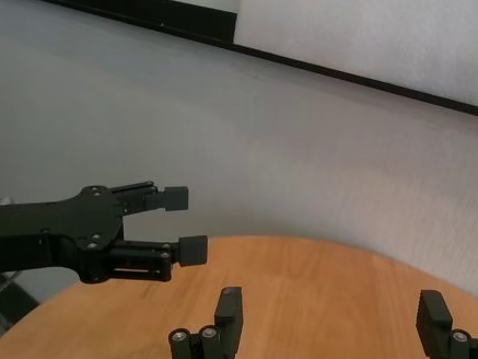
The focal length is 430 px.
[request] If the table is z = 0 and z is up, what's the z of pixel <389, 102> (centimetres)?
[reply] About 22.1 cm
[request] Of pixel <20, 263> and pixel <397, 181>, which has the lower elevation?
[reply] Pixel <397, 181>
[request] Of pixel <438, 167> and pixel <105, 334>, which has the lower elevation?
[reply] Pixel <105, 334>
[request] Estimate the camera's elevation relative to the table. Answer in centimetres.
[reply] About 32.4 cm
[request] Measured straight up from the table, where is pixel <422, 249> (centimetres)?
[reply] About 3.1 cm
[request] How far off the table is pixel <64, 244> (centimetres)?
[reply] About 16.6 cm
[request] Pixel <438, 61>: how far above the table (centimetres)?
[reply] About 28.9 cm
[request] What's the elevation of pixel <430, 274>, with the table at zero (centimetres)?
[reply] About 0.0 cm
